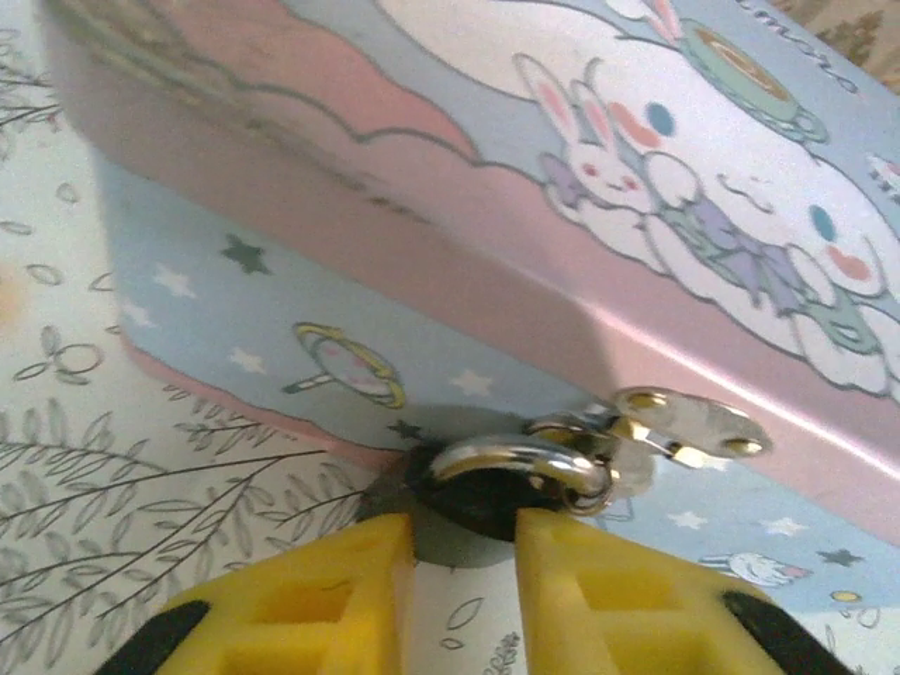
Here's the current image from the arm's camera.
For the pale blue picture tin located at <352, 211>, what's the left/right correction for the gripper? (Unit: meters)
Left 0.012 meters
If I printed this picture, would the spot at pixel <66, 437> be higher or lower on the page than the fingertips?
Higher
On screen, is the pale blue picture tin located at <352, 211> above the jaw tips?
Yes
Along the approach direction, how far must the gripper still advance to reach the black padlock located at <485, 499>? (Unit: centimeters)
0.5 centimeters
